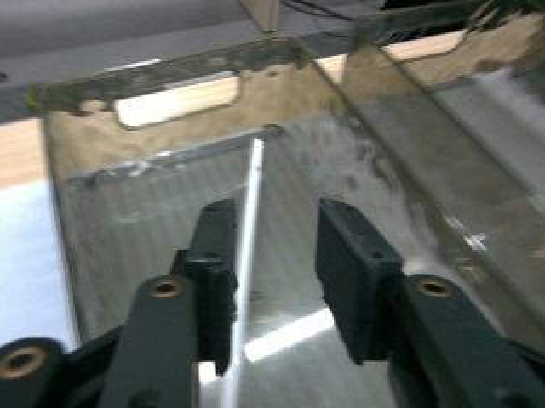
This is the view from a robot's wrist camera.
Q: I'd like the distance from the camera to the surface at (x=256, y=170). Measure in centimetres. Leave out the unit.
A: 26.3
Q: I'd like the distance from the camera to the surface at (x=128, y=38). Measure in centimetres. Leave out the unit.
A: 158.7
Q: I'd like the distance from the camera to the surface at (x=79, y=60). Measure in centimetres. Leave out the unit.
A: 146.6
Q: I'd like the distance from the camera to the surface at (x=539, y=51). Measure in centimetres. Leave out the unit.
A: 30.1
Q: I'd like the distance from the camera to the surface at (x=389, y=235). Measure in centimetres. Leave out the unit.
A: 20.2
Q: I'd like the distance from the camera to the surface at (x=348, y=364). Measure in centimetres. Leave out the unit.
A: 19.3
